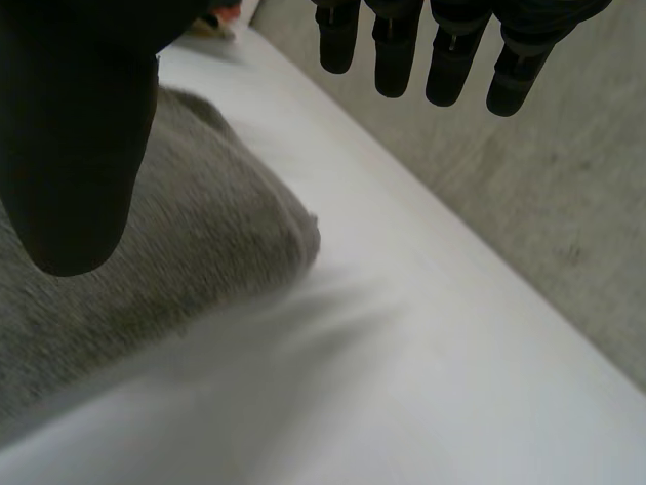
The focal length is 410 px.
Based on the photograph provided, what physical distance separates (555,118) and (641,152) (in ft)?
0.361

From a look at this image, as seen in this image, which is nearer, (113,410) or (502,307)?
(113,410)

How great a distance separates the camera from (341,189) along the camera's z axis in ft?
1.460

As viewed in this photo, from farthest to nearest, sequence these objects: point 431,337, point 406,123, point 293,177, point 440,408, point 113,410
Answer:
point 406,123 → point 293,177 → point 431,337 → point 440,408 → point 113,410

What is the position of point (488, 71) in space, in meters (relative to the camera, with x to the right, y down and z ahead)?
(0.248, -0.257, 0.602)

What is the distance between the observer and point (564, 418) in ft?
1.125

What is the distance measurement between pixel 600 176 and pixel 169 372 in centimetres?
57.6

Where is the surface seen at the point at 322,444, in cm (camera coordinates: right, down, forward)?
(0.0, 9.7, 19.3)

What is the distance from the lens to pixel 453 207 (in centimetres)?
65.2

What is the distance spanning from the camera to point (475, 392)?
296mm

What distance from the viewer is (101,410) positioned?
0.152 m

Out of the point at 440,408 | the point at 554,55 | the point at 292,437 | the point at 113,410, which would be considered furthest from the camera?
the point at 554,55

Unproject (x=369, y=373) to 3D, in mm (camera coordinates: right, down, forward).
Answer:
(28, 80, 248)

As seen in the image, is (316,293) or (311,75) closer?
(316,293)

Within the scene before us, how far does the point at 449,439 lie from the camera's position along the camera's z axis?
244mm

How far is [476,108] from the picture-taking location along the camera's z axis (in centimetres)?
61.9

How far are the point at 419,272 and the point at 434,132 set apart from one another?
0.350 meters

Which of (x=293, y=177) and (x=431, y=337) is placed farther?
(x=293, y=177)

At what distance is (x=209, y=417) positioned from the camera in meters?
0.173

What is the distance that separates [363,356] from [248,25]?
0.856m

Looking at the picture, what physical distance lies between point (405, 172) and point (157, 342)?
554 millimetres

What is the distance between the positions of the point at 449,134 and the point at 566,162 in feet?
0.569

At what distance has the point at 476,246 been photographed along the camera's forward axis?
1.920ft
